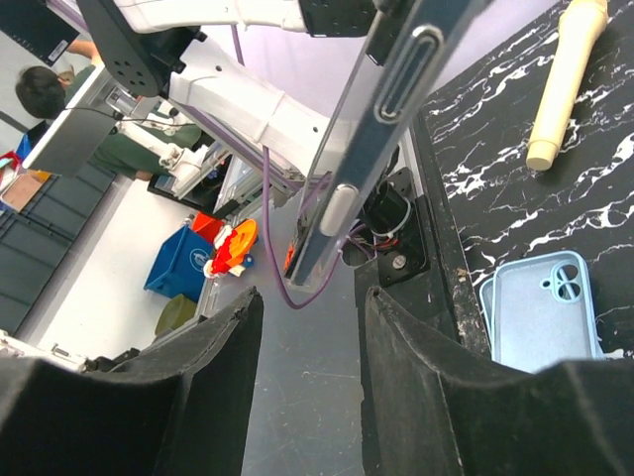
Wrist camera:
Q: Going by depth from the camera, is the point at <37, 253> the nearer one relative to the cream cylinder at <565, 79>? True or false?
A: False.
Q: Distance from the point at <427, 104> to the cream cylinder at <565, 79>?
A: They're about 0.254 m apart.
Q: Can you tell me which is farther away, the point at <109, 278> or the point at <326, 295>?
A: The point at <109, 278> is further away.
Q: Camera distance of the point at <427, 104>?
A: Its depth is about 0.655 m.
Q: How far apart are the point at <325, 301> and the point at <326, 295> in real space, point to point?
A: About 0.012 m apart.
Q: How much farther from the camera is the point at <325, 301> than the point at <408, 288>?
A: About 0.096 m.
